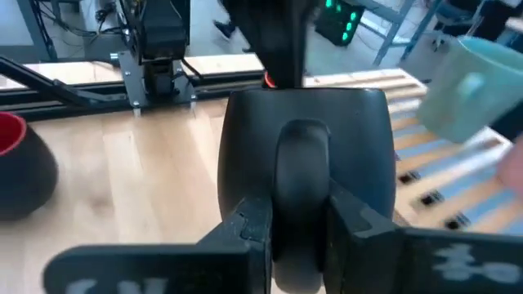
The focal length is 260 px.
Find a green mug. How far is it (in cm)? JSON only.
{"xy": [476, 85], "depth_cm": 27.4}
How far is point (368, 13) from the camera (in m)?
3.40
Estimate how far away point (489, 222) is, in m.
0.24
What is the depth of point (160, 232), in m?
0.35
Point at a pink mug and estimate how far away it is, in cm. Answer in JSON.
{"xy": [511, 164], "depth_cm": 26.8}
